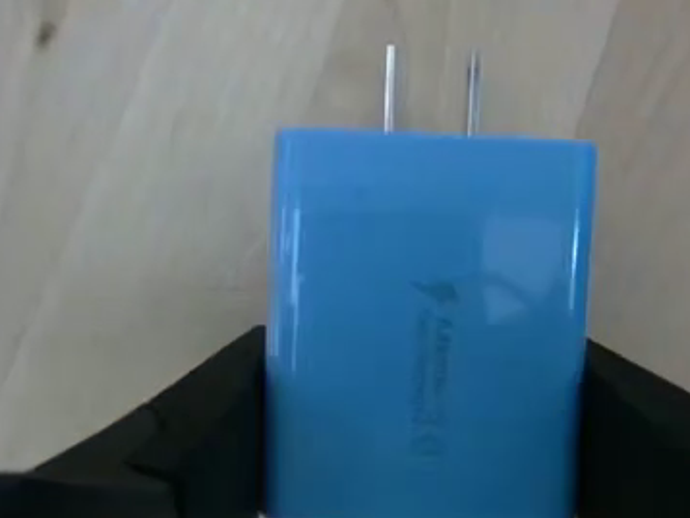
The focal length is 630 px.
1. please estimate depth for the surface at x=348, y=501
87 millimetres.
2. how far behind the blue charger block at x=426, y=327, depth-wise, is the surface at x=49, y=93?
26 millimetres.
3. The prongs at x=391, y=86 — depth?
113 millimetres.
